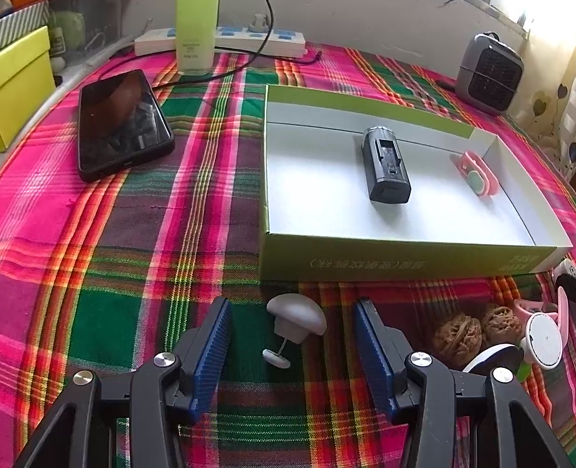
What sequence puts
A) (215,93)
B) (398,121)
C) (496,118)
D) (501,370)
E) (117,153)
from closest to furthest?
(501,370)
(117,153)
(398,121)
(215,93)
(496,118)

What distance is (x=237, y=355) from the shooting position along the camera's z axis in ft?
0.381

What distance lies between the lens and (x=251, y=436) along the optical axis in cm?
9.5

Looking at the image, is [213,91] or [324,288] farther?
[213,91]

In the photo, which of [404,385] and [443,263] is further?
[443,263]

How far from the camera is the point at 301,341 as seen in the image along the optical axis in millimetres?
115

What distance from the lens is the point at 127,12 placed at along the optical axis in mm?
394

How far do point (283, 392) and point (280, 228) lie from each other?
86 millimetres

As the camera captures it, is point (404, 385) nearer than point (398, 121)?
Yes

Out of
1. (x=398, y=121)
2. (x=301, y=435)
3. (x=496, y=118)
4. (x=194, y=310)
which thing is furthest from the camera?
(x=496, y=118)

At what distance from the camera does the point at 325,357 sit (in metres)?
0.120

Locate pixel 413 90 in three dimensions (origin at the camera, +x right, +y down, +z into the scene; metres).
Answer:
(0.185, -0.211, 0.358)

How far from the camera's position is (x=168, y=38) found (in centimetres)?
32.2

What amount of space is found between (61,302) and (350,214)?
0.575ft

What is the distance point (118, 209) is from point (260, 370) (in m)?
0.124

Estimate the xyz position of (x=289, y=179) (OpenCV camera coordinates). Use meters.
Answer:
(0.001, -0.035, 0.185)

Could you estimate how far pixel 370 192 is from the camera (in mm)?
182

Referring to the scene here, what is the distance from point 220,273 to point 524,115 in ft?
2.754

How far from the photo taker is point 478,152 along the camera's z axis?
249mm

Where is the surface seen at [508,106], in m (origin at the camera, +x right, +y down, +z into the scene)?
(0.392, -0.225, 0.363)

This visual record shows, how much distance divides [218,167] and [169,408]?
156mm

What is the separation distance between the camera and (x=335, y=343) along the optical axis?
12.5cm

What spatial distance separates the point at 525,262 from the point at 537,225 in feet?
0.240
